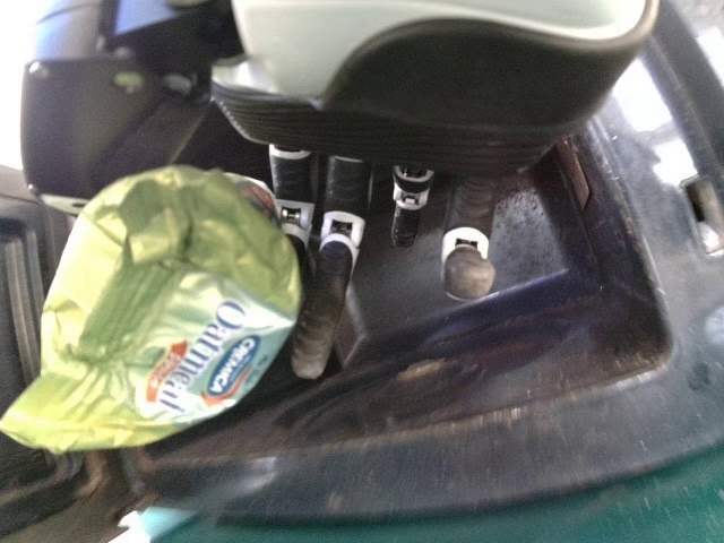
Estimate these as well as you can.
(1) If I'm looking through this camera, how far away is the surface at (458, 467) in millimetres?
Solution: Close to 157mm.
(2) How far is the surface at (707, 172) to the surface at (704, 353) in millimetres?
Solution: ~60mm
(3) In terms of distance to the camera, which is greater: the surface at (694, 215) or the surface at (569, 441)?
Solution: Looks like the surface at (569, 441).
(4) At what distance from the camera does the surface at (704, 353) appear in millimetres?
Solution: About 119mm.
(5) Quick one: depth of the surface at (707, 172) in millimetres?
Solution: Close to 113mm.
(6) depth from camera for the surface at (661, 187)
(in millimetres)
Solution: I'd estimate 123mm.
